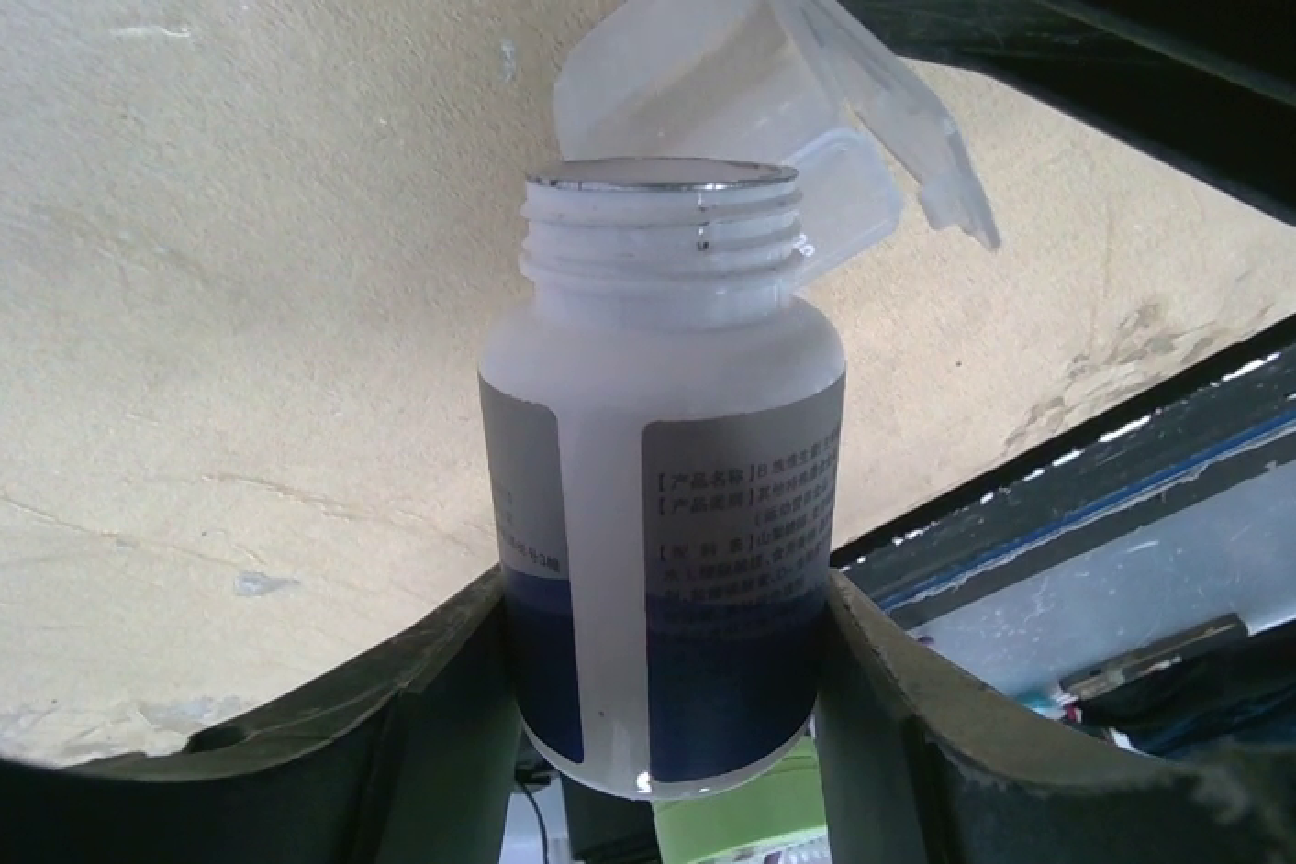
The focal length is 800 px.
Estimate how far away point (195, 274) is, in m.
0.144
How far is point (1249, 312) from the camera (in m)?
0.253
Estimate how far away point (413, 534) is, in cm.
24.1
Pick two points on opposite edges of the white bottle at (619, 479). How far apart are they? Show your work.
Actual span ≈ 4.5 cm
Edge pixels: (491, 479), (836, 479)
Span in pixels = 836 - 491 = 345 px
